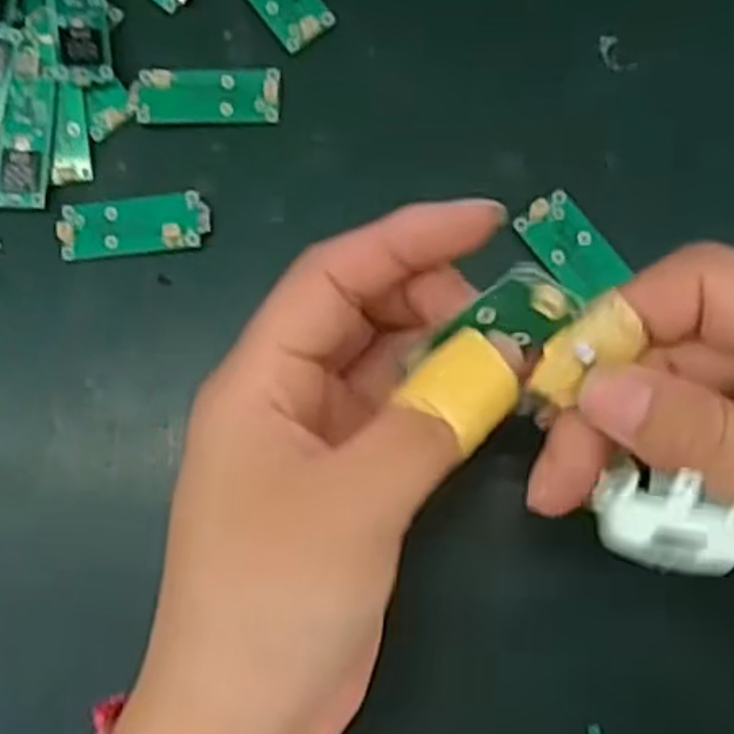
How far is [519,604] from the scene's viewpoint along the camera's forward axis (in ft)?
1.050

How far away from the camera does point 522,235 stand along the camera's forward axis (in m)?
0.300

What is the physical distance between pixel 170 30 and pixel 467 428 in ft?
0.641

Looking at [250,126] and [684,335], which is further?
[250,126]

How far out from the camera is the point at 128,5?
326 mm

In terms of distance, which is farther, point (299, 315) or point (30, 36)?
point (30, 36)

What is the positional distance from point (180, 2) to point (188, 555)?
205 millimetres

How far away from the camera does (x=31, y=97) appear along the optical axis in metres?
0.315

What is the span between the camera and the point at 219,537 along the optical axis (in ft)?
0.673

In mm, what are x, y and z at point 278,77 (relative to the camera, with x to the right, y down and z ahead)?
(-30, -97, 317)

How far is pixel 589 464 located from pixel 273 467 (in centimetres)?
6.8

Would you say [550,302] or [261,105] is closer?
[550,302]

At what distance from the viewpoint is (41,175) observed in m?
0.315

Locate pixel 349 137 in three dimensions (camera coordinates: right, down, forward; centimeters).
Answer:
(-0.6, -7.5, 31.3)

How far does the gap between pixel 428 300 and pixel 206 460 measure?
0.206ft

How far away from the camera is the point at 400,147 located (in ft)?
1.022

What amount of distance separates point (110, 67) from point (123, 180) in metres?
0.038

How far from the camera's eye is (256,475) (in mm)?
205

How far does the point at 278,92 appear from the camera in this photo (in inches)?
12.45

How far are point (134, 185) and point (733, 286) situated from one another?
0.199m

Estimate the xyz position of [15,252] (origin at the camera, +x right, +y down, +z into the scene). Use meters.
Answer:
(-0.119, -0.039, 0.317)
